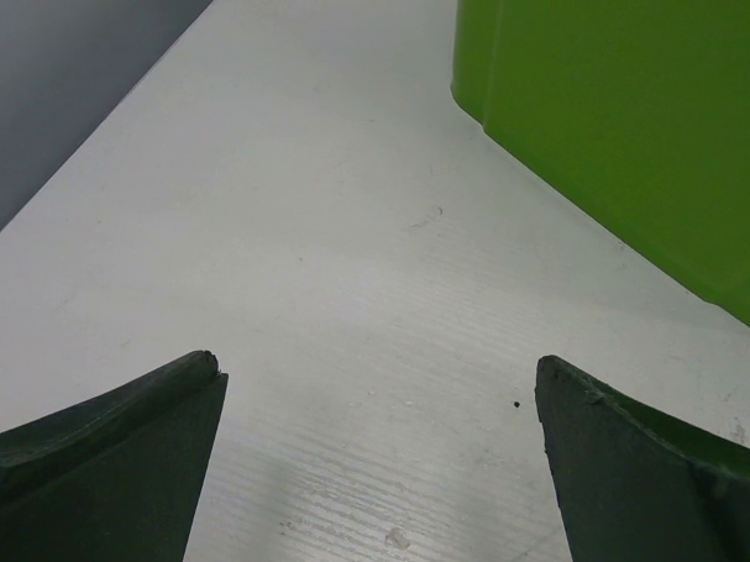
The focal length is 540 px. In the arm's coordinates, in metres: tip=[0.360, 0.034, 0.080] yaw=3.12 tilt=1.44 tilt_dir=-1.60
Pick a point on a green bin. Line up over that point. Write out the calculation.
Green bin: at (714, 117)
Where the gripper would land: (374, 442)
Offset right in the picture ≈ 0.120 m
Offset up in the picture ≈ 0.094 m
Picture right, in the arm's axes = (cos(yaw), sin(yaw)) = (cos(3.12), sin(3.12)) = (-1.000, 0.022)
Picture up, in the arm's axes = (-sin(yaw), cos(yaw)) = (-0.022, -1.000)
Move = offset right * picture right + offset up * picture up = 0.120 * (-1.000, 0.022) + 0.094 * (-0.022, -1.000) = (-0.122, -0.091) m
New position = tip + move = (0.360, 0.034) + (-0.122, -0.091) = (0.238, -0.057) m
Length of the move = sqrt((-0.122)^2 + (-0.091)^2) = 0.152 m
Lined up to begin with (within 0.02 m)? 0.152 >= 0.02, so no
